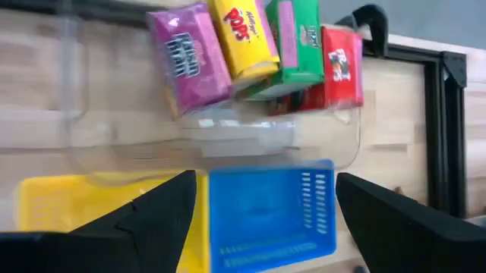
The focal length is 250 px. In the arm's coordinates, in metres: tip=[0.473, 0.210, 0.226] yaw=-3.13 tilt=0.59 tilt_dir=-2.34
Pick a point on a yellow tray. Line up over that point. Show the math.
Yellow tray: at (63, 202)
Going straight down, the gripper lands at: (182, 164)
Error right in the picture ≈ -0.116 m
Error up in the picture ≈ -0.034 m
Picture right, in the arm's axes = (cos(yaw), sin(yaw)) = (cos(-3.13), sin(-3.13)) = (-1.000, -0.012)
Picture up, in the arm's axes = (-sin(yaw), cos(yaw)) = (0.012, -1.000)
Move = error right * picture right + error up * picture up = -0.116 * (-1.000, -0.012) + (-0.034) * (0.012, -1.000) = (0.116, 0.035) m
Target = tip + move = (0.473, 0.210) + (0.116, 0.035) = (0.589, 0.245) m
Distance to move = sqrt(0.116^2 + 0.035^2) = 0.121 m
Already lined up (within 0.02 m)? 0.121 >= 0.02, so no
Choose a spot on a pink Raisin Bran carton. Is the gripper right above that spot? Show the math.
Pink Raisin Bran carton: at (193, 64)
Going straight down, the gripper lands at: (182, 164)
Error right in the picture ≈ -0.018 m (measured in the arm's xy plane; from this camera angle, the point appears right of the landing spot)
Error up in the picture ≈ 0.074 m
Picture right, in the arm's axes = (cos(yaw), sin(yaw)) = (cos(-3.13), sin(-3.13)) = (-1.000, -0.012)
Picture up, in the arm's axes = (-sin(yaw), cos(yaw)) = (0.012, -1.000)
Move = error right * picture right + error up * picture up = -0.018 * (-1.000, -0.012) + 0.074 * (0.012, -1.000) = (0.019, -0.074) m
Target = tip + move = (0.473, 0.210) + (0.019, -0.074) = (0.492, 0.136) m
Distance to move = sqrt(0.019^2 + (-0.074)^2) = 0.076 m
Lined up (within 0.02 m)? 0.076 >= 0.02, so no
